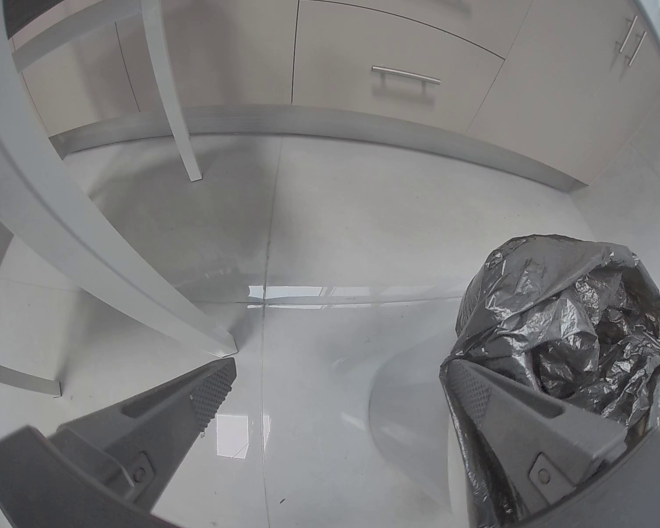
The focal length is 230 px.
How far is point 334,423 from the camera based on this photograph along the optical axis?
0.27m

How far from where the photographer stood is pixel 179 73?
1.087ft

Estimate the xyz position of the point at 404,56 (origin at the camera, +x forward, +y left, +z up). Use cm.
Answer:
(33.9, -14.9, 42.1)

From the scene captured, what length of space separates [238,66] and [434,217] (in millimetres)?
535

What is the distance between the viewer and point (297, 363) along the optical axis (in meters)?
0.30

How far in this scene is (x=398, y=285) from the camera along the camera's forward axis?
380 mm

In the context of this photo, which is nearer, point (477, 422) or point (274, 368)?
point (477, 422)

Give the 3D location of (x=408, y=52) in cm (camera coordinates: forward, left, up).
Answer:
(33.0, -15.6, 42.7)

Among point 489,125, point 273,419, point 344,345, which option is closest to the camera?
point 273,419

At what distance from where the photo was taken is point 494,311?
0.08m

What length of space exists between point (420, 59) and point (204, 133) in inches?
22.72

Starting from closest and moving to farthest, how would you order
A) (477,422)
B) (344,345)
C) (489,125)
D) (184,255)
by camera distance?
(477,422), (344,345), (184,255), (489,125)

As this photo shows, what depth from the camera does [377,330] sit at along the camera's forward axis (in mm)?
337

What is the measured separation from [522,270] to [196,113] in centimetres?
70.8

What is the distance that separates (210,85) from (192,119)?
0.16 metres

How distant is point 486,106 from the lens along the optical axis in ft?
1.37

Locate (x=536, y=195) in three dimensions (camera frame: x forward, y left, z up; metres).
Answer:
(0.639, -0.780, 0.253)

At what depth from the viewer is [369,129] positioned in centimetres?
56.1

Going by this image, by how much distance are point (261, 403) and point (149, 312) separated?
0.691ft

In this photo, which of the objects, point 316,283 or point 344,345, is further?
point 316,283

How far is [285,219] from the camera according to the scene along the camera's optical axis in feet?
1.37

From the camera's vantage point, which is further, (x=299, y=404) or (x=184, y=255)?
(x=184, y=255)

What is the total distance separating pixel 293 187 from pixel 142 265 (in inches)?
15.36
